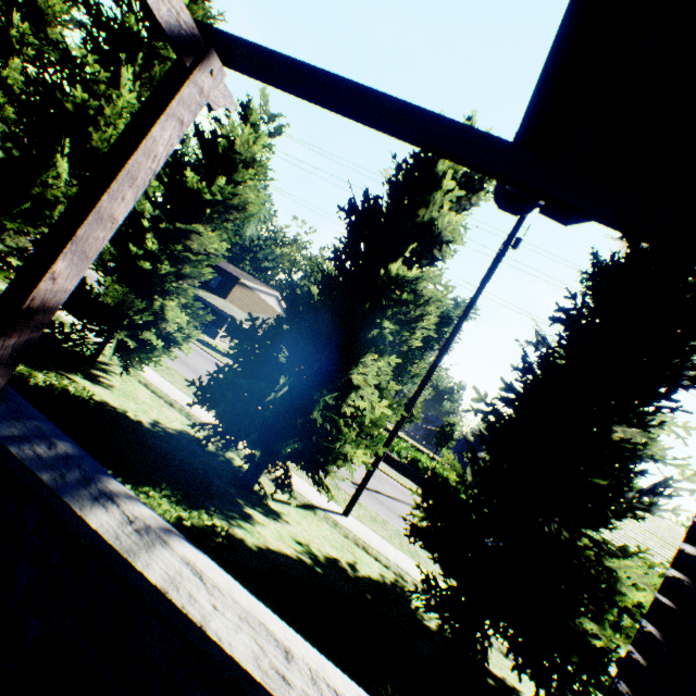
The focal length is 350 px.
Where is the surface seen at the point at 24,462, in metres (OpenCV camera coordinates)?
(-1.55, 0.55, 1.67)

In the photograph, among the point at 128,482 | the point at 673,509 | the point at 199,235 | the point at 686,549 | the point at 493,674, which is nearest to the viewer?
the point at 686,549

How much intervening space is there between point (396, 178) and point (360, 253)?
6.11 feet

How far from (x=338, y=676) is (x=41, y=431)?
188cm

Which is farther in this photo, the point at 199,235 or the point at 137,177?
the point at 199,235

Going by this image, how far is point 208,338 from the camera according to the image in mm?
32531

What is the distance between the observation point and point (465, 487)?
851 cm

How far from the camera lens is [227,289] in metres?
40.2

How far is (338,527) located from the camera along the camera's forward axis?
9172mm

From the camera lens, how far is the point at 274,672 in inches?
54.1

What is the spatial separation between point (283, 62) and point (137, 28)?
13139 mm

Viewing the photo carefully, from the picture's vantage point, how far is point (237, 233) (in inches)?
2547

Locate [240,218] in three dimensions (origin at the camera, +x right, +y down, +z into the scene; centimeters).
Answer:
(-314, -381, 1020)

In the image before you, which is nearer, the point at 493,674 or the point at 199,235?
the point at 493,674

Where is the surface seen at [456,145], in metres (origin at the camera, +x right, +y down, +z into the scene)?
(0.49, -0.92, 1.58)

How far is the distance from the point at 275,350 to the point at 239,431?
6.31ft

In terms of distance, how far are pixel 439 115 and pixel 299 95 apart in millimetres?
737

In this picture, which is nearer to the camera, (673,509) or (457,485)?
(673,509)

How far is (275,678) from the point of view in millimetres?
1362

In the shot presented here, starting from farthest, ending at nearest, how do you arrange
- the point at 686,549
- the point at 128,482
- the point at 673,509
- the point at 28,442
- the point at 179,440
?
the point at 179,440
the point at 673,509
the point at 128,482
the point at 28,442
the point at 686,549

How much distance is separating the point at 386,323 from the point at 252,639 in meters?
6.15

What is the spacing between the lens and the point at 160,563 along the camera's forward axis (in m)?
1.54

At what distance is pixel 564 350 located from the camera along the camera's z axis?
24.9 feet
